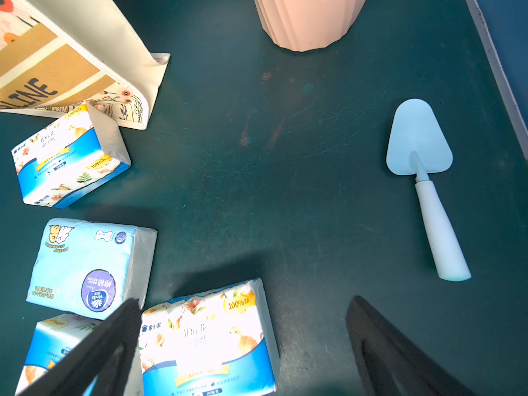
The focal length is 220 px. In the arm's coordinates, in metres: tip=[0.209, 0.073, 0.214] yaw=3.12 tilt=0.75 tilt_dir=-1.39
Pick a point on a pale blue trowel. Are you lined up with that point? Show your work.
Pale blue trowel: at (425, 179)
Where the gripper would land if lowered vertically: (268, 273)
Gap right in the image ~ 0.196 m
Gap up in the image ~ 0.108 m
Image right, in the arm's axes = (cos(yaw), sin(yaw)) = (cos(3.12), sin(3.12)) = (-1.000, 0.022)
Image up, in the arm's axes = (-sin(yaw), cos(yaw)) = (-0.022, -1.000)
Move = gap right * image right + gap up * image up = 0.196 * (-1.000, 0.022) + 0.108 * (-0.022, -1.000) = (-0.198, -0.104) m
New position = tip + move = (0.209, 0.073) + (-0.198, -0.104) = (0.011, -0.031) m
Distance to move = sqrt((-0.198)**2 + (-0.104)**2) = 0.224 m
Lined up (within 0.02 m)? 0.224 >= 0.02, so no
